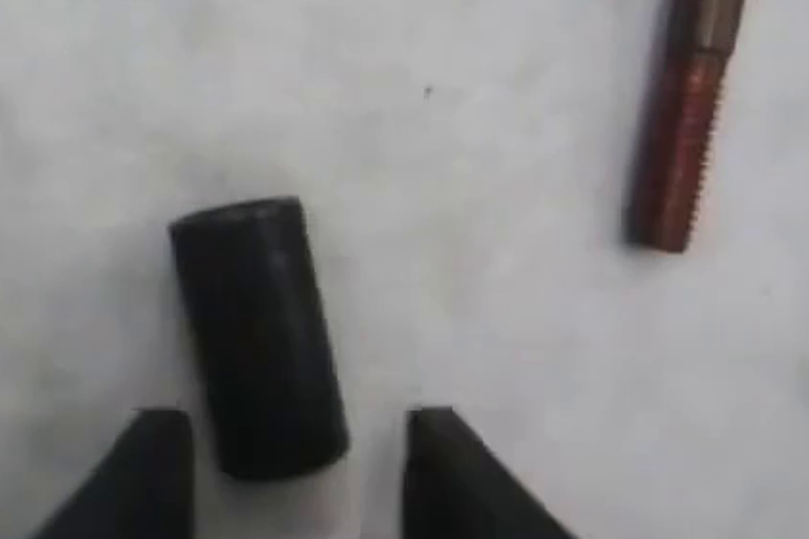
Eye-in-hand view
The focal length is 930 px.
**Question:** Before I do anything, I need to know how wide the black sleeve is.
**Answer:** About 0.7 inches, judging by the image.

**Question:** What is the true length of the black sleeve, not its size in pixels?
**Answer:** Around 1.4 inches, longest side.

**Question:** how far is it the long bolt at (710,27) to the black sleeve at (259,315)
**Answer:** Best guess: 3.1 inches.

